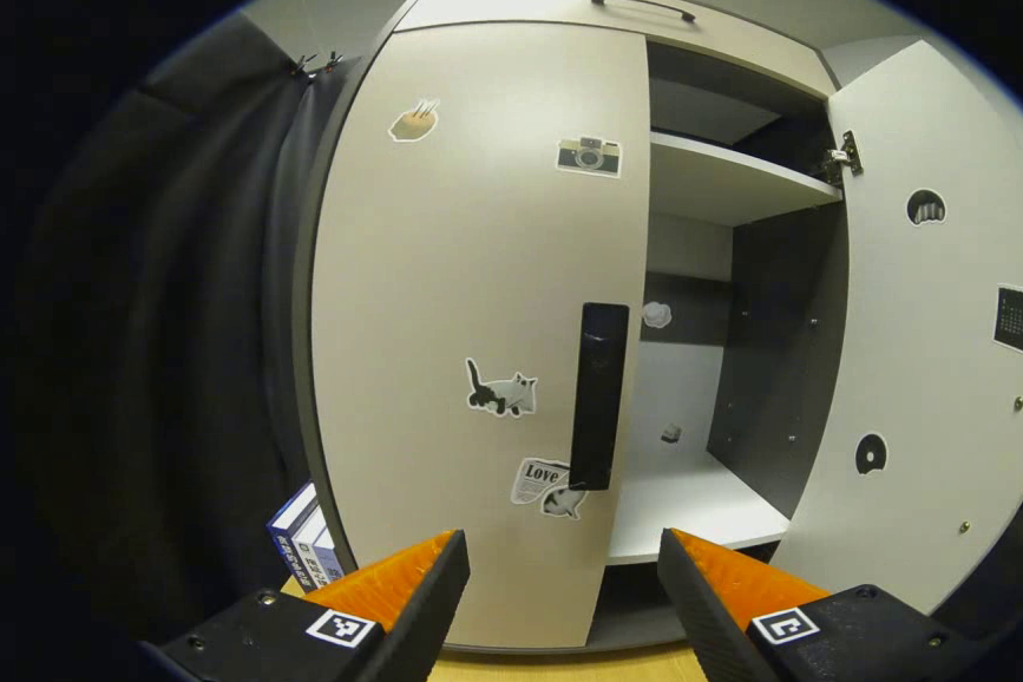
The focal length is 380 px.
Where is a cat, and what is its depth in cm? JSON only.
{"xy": [507, 394], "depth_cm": 26.4}
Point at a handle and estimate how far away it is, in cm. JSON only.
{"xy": [607, 317], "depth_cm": 22.6}
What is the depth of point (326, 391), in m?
0.24
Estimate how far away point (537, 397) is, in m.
0.27
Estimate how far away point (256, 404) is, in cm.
57.6
